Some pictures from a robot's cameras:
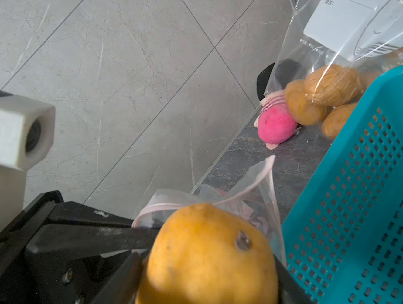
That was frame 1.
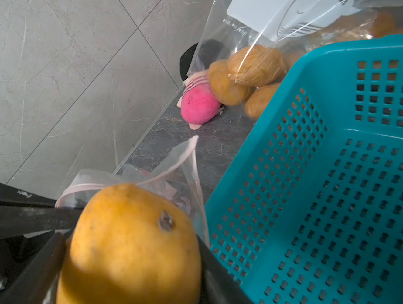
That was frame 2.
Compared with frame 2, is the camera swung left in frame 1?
yes
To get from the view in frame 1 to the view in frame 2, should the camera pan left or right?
right
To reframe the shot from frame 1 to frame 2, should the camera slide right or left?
right
